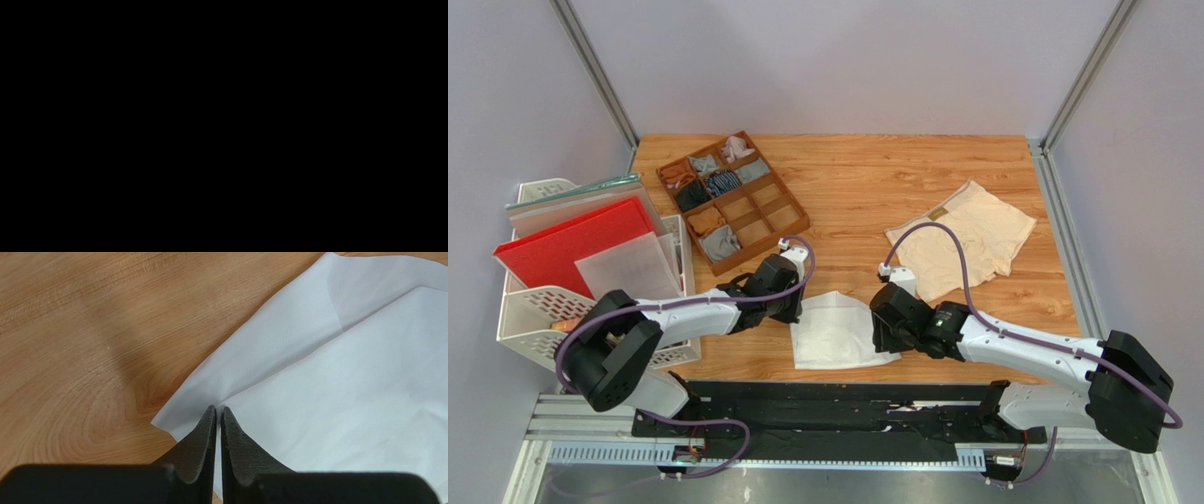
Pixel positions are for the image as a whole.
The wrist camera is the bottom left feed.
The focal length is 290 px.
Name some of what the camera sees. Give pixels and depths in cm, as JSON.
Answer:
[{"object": "white underwear", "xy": [368, 368], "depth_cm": 16.8}]

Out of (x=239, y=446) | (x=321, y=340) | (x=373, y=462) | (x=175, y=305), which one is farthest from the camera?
(x=373, y=462)

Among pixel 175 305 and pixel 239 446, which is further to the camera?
pixel 175 305

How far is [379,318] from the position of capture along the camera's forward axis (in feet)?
0.537

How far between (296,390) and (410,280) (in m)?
0.089

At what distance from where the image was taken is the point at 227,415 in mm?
134

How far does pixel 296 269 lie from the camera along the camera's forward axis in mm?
147

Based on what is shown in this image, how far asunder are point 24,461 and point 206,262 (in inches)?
5.10

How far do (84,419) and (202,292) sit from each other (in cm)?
8.4

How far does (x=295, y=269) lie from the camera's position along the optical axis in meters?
0.147

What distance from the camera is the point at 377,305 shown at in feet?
0.530

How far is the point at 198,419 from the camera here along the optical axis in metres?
0.153

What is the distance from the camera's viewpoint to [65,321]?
0.130 metres

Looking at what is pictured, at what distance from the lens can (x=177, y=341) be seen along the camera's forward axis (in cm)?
14.2

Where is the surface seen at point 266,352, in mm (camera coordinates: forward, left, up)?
(154, -23, 13)

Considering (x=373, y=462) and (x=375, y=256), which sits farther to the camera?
(x=373, y=462)

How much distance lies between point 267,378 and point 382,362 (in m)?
0.070

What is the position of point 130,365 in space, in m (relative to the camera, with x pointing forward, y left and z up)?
(0.140, 0.045, 0.006)
